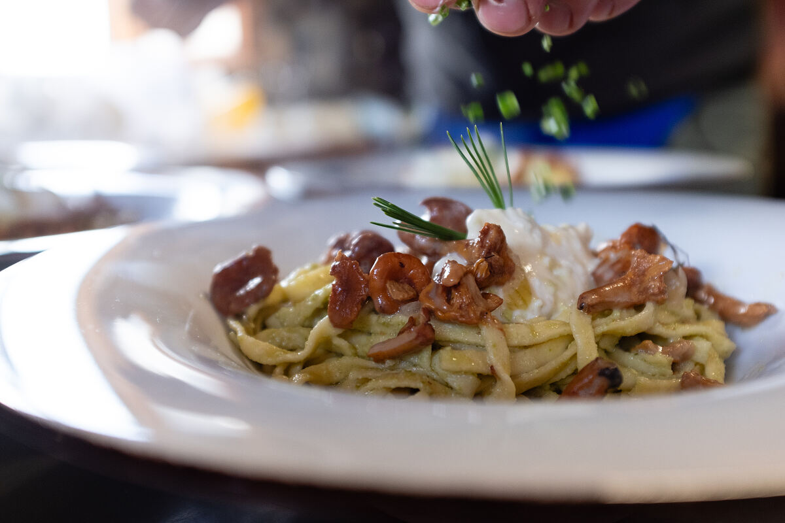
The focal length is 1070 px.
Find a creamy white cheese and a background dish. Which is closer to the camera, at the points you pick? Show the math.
Creamy white cheese: at (539, 263), depth: about 28.8 cm
Background dish: at (557, 159), depth: about 52.0 cm
Depths: 28.8 < 52.0
Closer: creamy white cheese
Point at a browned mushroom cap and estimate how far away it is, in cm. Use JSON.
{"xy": [631, 286], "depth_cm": 28.9}
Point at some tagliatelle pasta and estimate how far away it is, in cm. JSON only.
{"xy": [485, 311], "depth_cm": 27.6}
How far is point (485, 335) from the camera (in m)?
0.277
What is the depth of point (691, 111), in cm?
60.9
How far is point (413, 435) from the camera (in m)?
0.192
